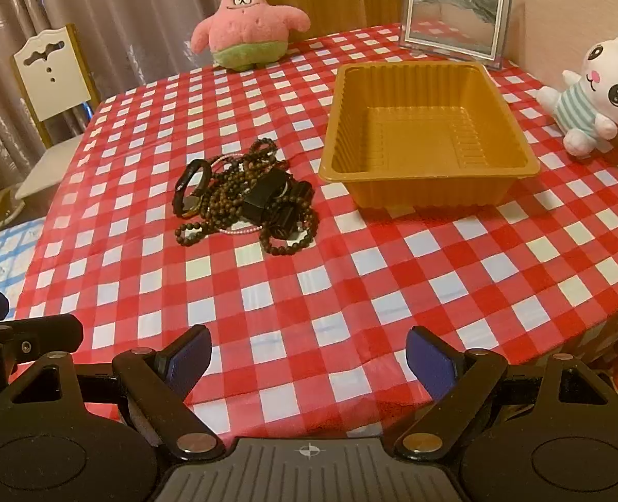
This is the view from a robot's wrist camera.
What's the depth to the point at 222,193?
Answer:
Depth: 42.8 cm.
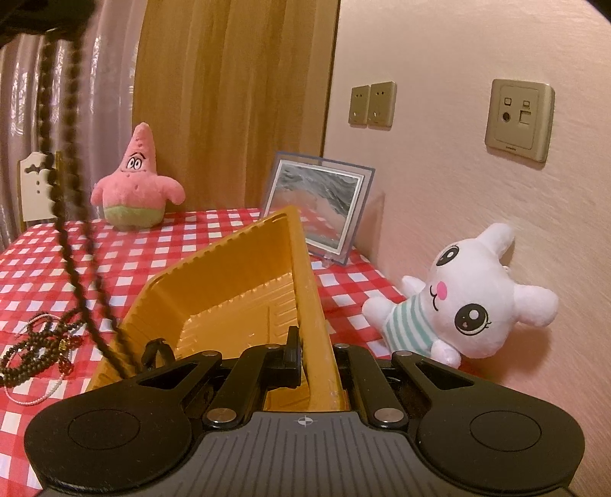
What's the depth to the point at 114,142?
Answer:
Depth: 117.3 cm.
